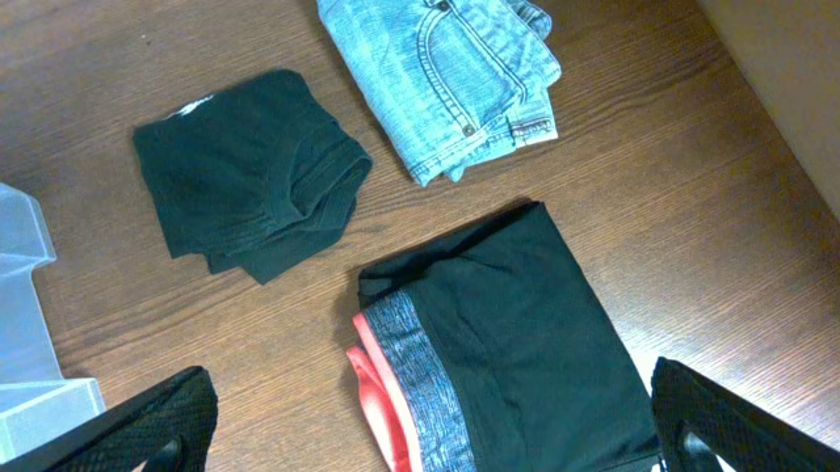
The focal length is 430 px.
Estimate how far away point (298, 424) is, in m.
0.336
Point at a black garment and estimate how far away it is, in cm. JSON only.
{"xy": [526, 342], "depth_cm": 33.4}
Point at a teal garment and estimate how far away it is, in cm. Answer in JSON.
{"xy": [255, 165], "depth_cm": 33.8}
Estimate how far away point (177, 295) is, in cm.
34.9
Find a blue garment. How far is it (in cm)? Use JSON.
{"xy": [453, 64], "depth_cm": 35.2}
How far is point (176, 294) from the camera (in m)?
0.349
